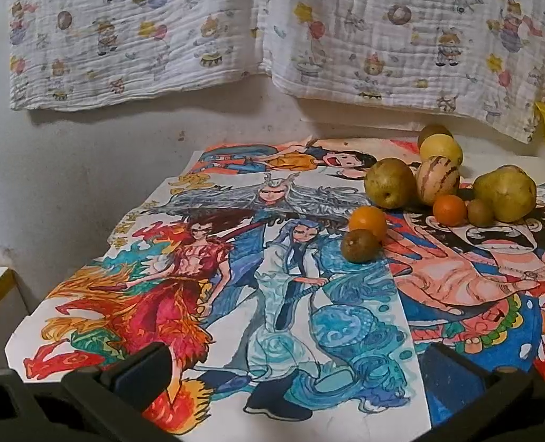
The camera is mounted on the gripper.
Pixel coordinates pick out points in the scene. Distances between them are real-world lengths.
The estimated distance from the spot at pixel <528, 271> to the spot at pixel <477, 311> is 8.9cm.
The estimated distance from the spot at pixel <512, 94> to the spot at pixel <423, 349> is 51.2cm.
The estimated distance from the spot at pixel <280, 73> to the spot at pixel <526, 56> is 38.6cm.
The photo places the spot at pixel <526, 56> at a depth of 47.7cm.
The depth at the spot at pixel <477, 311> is 22.0cm.
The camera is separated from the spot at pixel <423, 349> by 19.2cm.
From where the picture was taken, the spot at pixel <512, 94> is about 51.0cm away.
